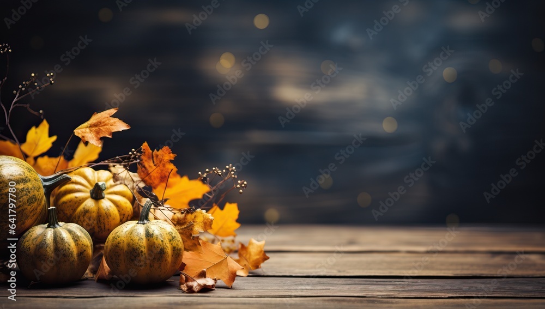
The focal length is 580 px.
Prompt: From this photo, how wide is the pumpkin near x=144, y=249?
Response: 9.2cm

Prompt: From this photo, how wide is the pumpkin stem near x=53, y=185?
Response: 2.4cm

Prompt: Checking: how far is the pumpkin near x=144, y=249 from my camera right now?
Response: 65.4cm

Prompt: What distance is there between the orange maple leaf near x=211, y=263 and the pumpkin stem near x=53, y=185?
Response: 21.5cm

